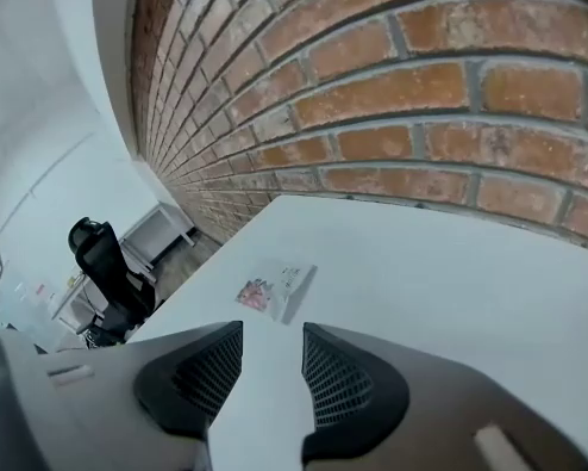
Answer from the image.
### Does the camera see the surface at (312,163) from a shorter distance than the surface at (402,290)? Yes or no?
No

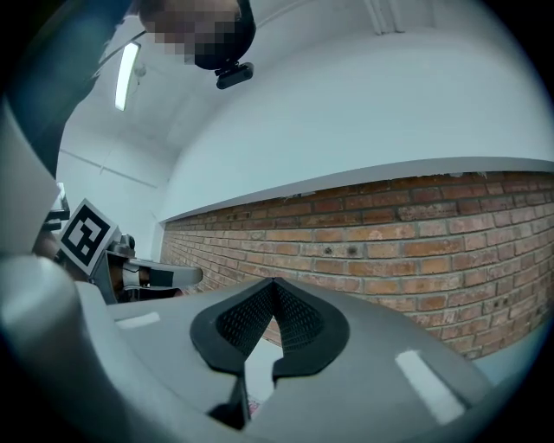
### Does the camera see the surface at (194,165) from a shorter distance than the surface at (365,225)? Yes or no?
No

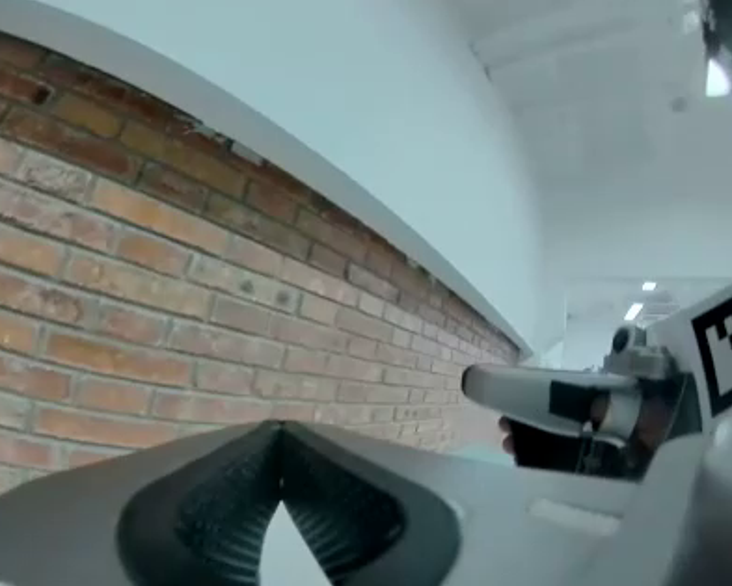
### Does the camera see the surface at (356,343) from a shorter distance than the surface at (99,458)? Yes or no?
No

